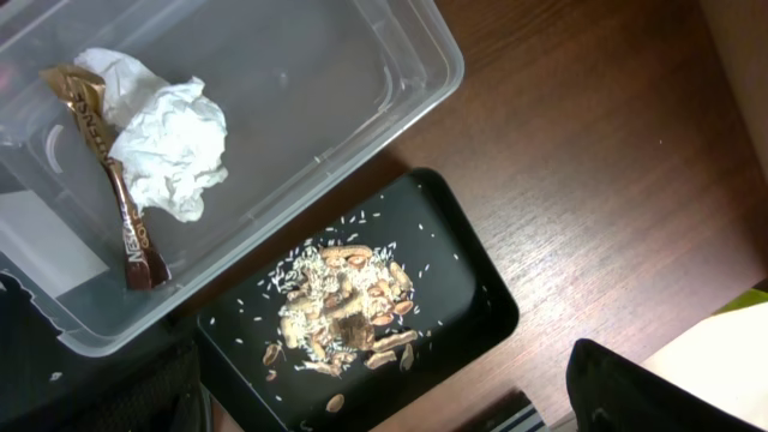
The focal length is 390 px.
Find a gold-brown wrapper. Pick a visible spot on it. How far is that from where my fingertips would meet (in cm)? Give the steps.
Where the fingertips would meet: pixel (379, 357), depth ≈ 9.5 cm
Gold-brown wrapper: pixel (76, 84), depth ≈ 27.0 cm
Ahead = object depth − fingertip depth = 27.0 − 9.5 = 17.5 cm
Right of the fingertips ≈ -21.3 cm
Down from the fingertips ≈ -12.6 cm
Straight-line distance = √(ahead² + right² + down²) = √(17.5² + (-21.3)² + (-12.6)²) = 30.3 cm
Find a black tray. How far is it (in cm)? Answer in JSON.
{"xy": [462, 298], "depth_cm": 39.8}
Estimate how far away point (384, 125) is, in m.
0.349
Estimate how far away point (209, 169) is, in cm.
30.6
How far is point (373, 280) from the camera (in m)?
0.378
